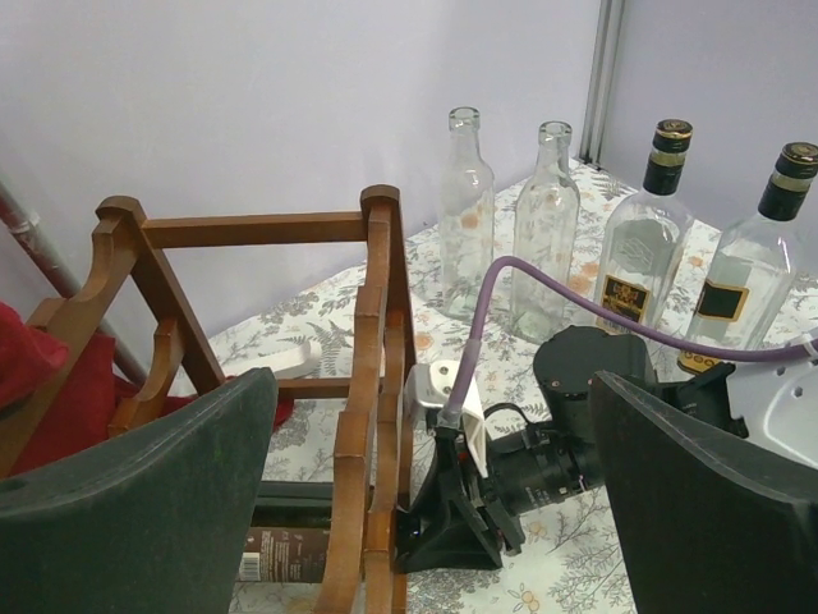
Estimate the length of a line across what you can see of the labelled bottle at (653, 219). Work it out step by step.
True size ≈ 6.5 cm
Opposite edges: (617, 207), (688, 231)
Size in the image = √((688 - 617)² + (231 - 207)²) = 75 px
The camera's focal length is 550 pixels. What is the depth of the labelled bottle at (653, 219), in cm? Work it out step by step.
Depth = focal length · true size / size in the image = 550 · 6.5 / 75 = 47.7 cm
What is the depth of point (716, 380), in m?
0.35
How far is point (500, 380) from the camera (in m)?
0.62
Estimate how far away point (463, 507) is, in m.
0.37
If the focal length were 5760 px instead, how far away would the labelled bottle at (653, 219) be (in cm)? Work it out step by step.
Depth = focal length · true size / size in the image = 5760 · 6.5 / 75 = 499.2 cm
